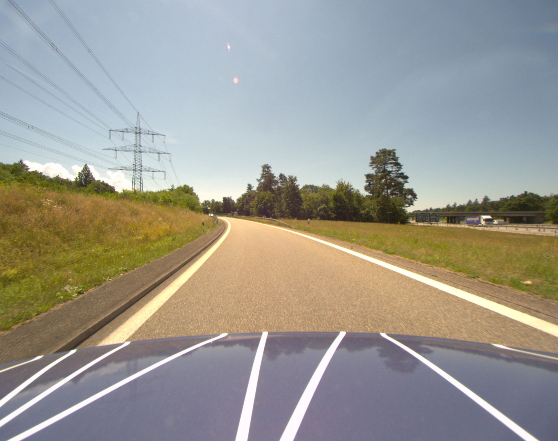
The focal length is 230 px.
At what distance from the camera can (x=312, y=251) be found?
963 cm

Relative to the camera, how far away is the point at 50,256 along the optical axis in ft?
20.9

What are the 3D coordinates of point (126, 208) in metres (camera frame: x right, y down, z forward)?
(-10.16, -0.80, 14.65)

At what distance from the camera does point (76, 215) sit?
9.71 metres

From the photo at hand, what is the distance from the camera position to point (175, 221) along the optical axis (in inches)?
799

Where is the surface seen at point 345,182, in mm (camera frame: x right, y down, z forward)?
(16093, -9230, 57173)

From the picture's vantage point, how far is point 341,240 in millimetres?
12935

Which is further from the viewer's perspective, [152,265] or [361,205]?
[361,205]

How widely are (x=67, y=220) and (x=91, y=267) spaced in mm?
4070

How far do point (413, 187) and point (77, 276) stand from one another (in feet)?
232

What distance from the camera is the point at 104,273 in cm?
575

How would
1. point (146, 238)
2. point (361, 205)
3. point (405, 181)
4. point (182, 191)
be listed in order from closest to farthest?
point (146, 238)
point (405, 181)
point (361, 205)
point (182, 191)

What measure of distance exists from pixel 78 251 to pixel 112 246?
1.16 metres

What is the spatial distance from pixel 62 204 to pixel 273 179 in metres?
55.4

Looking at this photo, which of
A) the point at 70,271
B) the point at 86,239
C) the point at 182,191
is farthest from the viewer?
the point at 182,191

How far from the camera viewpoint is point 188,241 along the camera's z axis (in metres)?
12.4

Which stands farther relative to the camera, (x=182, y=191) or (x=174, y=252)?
(x=182, y=191)

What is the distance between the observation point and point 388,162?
5070cm

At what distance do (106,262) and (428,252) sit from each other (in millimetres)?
10553

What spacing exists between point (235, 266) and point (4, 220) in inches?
281

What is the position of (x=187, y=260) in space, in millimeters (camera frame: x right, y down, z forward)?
(-3227, 1419, 7912)

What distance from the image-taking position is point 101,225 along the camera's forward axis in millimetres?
10189
